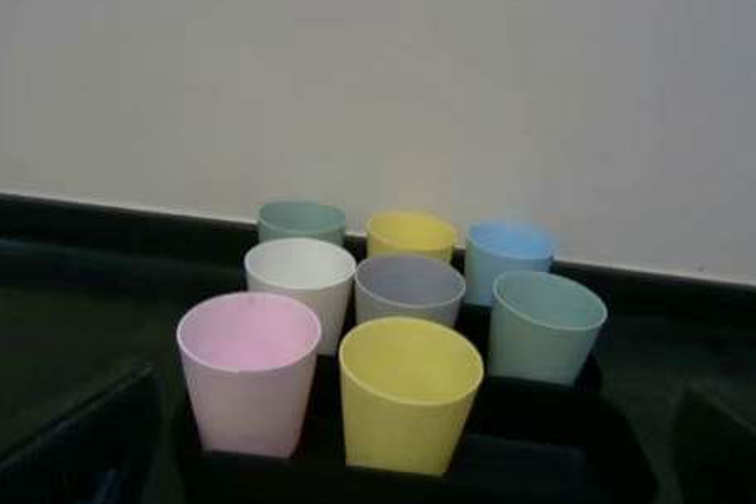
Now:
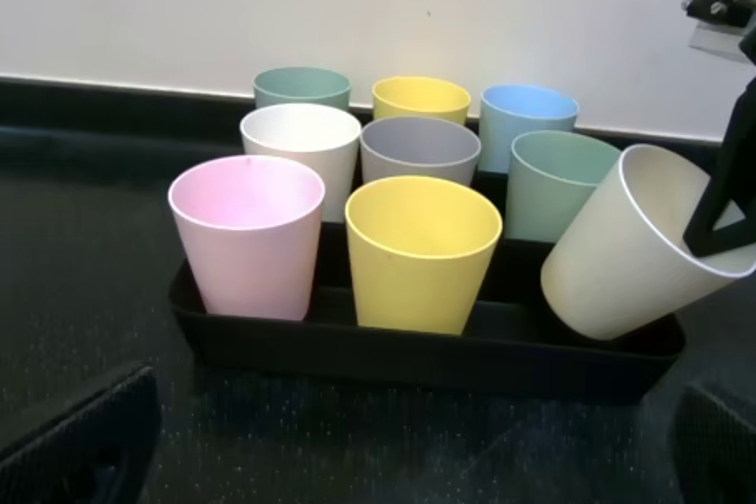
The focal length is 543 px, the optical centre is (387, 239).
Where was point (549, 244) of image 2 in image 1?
[528, 381]
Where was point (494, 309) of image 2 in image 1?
[479, 443]
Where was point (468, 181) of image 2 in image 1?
[453, 321]
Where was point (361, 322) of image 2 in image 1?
[349, 461]
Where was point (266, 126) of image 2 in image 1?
[267, 261]
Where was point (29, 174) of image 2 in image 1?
[38, 291]
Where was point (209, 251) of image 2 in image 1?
[210, 389]
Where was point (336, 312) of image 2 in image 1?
[327, 450]
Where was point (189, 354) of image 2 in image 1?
[181, 486]
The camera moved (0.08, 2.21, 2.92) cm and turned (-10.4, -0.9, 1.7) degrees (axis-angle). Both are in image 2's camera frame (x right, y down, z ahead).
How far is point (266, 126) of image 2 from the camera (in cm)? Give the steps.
Match in image 1: (267, 261)
Lens distortion: small
With the camera's turn undone = (267, 261) rotated by (10.4, 0.9, -1.7) degrees = (274, 165)
Shift in y = 165 − 126 = 39 px
Pixels from centre = 165 − 239 = -74 px
Depth = (focal length × move down − pixels from centre × move ahead) / shift = (543 × 2.21 − (-74) × 2.92) / 39 = (1200.03 − (-216.08)) / 39 = 1416.11 / 39 = 36.3 cm
